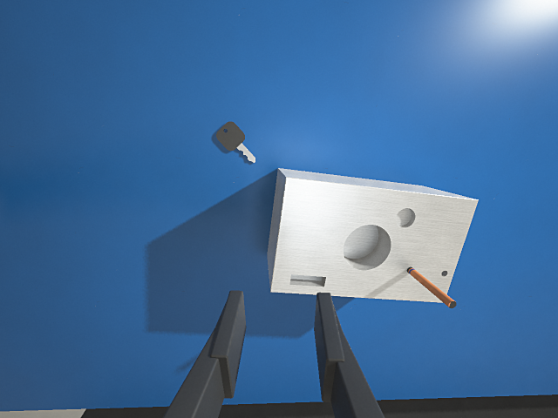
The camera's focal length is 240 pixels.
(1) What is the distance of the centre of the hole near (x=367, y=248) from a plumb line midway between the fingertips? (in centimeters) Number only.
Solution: 8.4
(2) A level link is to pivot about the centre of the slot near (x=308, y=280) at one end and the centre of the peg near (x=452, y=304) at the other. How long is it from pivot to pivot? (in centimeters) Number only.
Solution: 9.3
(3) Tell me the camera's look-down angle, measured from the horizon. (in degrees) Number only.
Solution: 74
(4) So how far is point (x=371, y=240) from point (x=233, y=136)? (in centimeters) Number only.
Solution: 17.1
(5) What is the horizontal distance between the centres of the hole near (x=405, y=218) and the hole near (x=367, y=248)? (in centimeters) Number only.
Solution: 4.1
